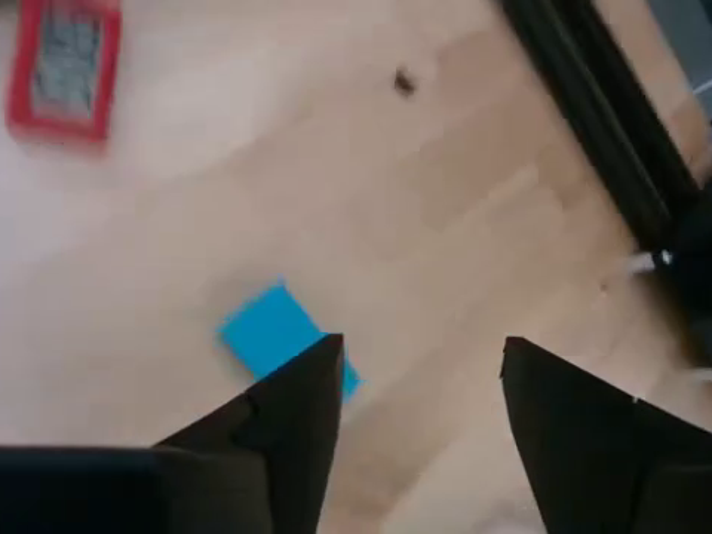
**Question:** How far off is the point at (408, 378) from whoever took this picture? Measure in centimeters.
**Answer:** Measured from the camera, the point at (408, 378) is 25.6 centimeters away.

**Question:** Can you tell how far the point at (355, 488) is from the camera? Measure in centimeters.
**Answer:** The point at (355, 488) is at a depth of 23.4 centimeters.

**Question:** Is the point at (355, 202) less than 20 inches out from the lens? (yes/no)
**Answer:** yes

